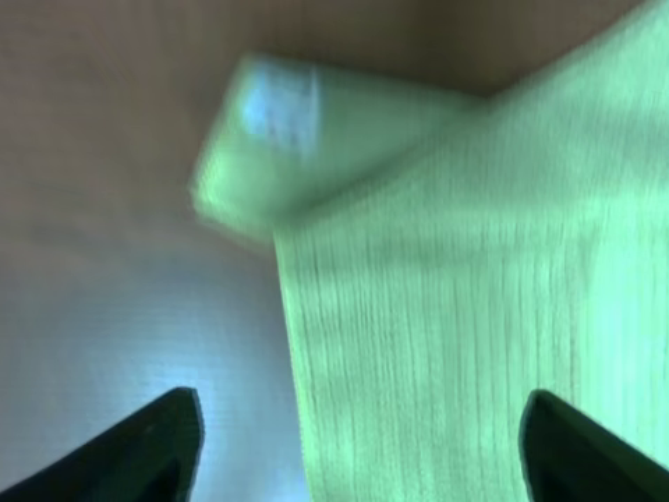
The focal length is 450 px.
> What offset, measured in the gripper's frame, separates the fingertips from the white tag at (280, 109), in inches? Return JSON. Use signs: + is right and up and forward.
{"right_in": -1.2, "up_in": 1.7, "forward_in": 4.8}
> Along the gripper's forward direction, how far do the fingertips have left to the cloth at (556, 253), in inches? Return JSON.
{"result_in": 4.6}
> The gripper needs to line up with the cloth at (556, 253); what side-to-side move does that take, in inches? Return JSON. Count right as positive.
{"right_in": 3.6}
